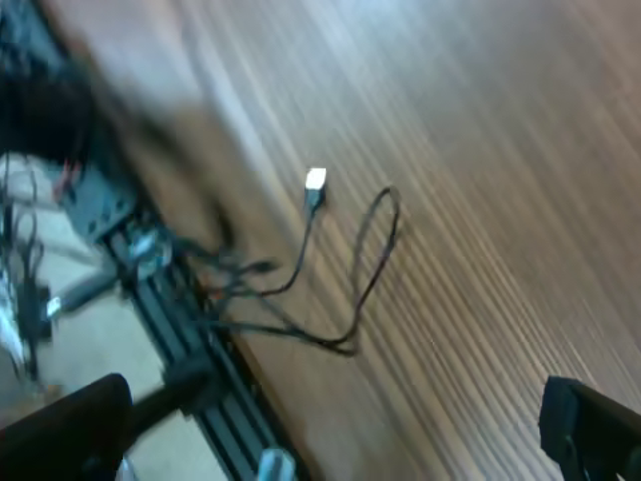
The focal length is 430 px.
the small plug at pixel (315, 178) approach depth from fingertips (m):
0.26
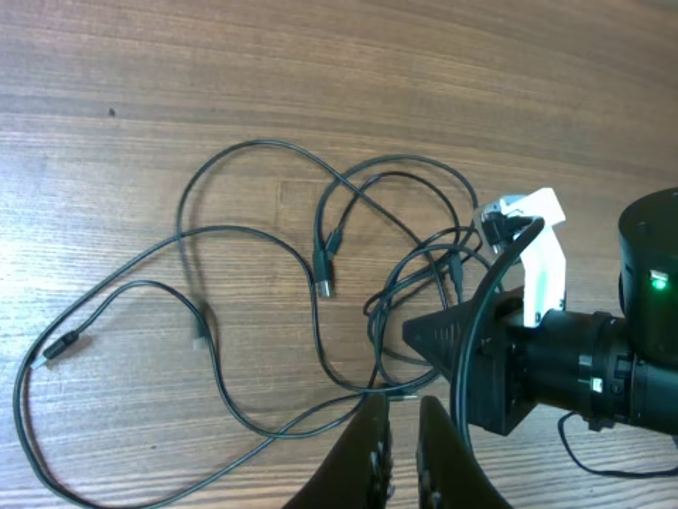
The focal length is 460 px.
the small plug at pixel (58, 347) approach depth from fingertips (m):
0.18
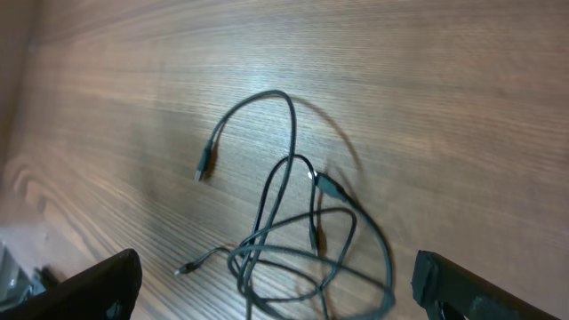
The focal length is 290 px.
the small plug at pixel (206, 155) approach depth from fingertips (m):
0.23
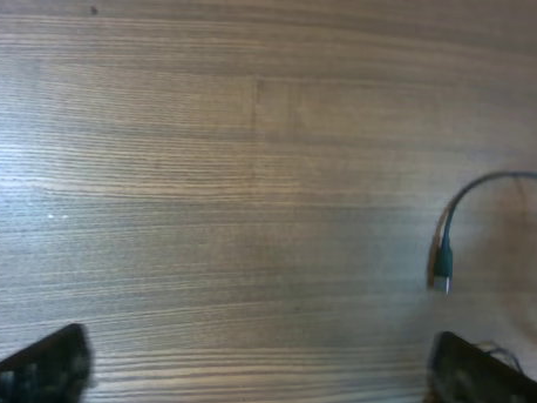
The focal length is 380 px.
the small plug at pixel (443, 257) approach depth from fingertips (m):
0.22
